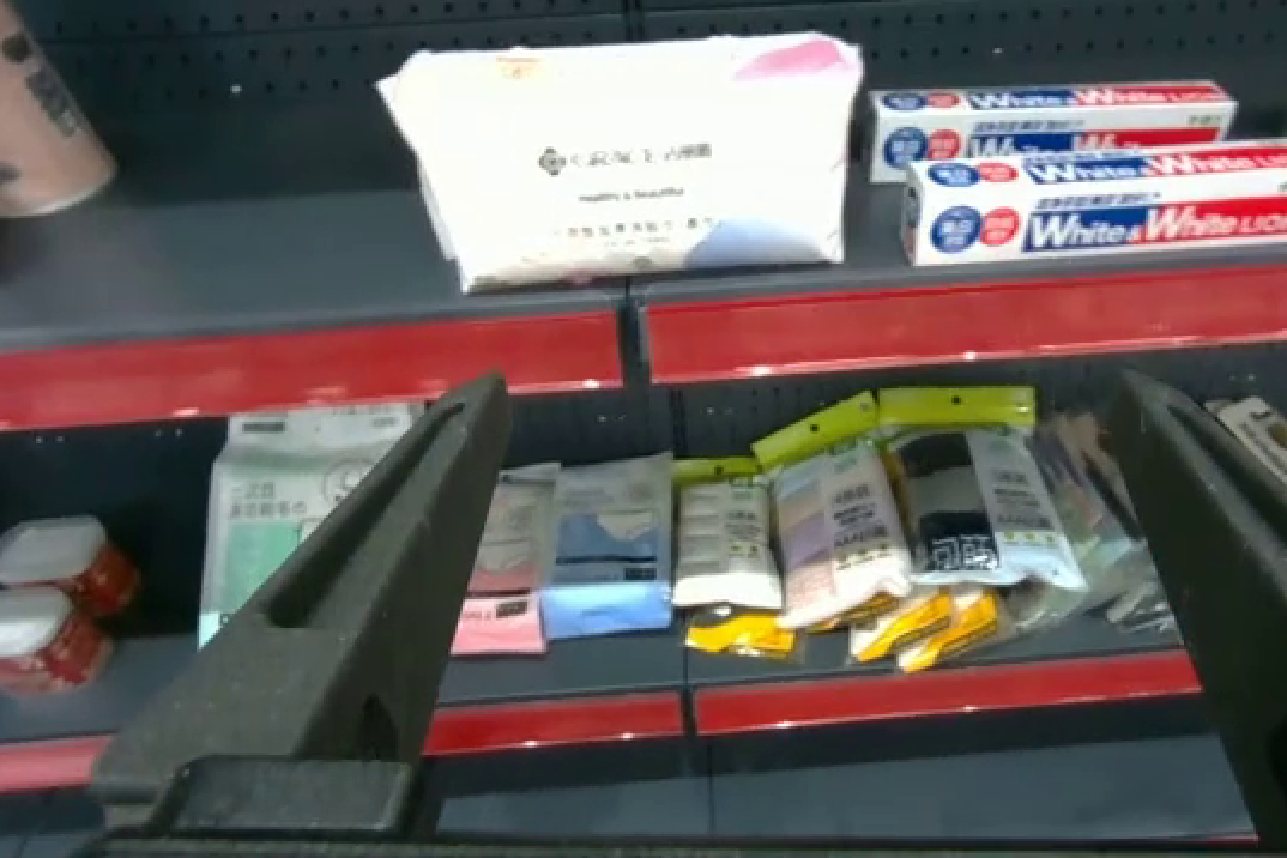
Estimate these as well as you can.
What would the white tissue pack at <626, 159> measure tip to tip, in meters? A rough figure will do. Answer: ~0.20 m
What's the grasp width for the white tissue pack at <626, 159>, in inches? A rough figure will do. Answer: ~4 in
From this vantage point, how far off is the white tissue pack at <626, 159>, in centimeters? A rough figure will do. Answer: ~37 cm
